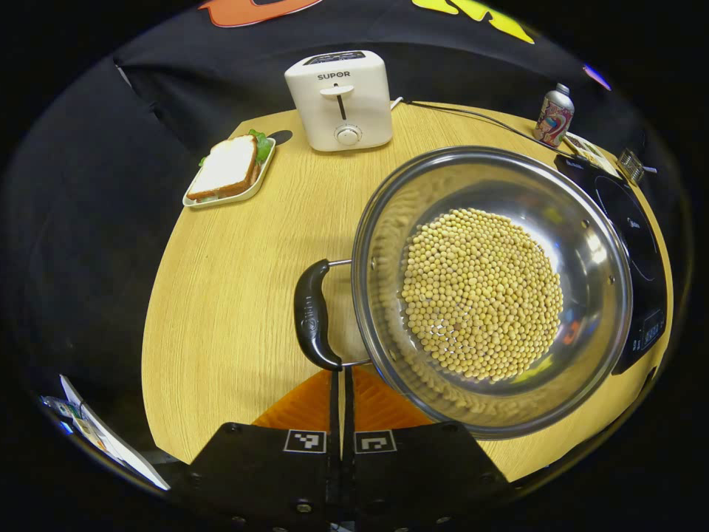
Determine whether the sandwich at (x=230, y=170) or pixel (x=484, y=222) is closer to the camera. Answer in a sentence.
The closer one is pixel (x=484, y=222).
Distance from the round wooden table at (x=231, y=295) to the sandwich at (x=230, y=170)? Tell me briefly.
roughly 7.9 in
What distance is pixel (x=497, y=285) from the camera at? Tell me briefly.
Maybe 7.6 in.
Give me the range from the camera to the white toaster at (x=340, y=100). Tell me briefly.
8.6 in from the camera.
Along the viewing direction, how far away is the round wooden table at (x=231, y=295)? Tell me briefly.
Approximately 9.1 in.
